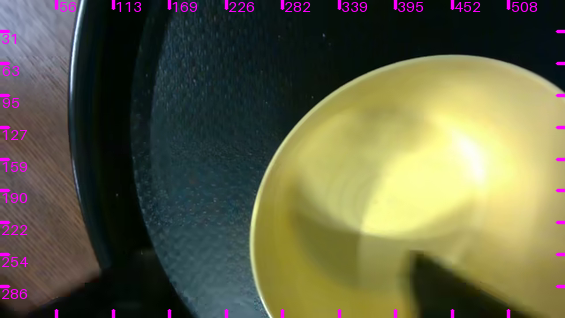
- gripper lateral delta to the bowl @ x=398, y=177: Right by 5 cm
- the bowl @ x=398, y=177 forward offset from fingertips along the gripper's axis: 5 cm
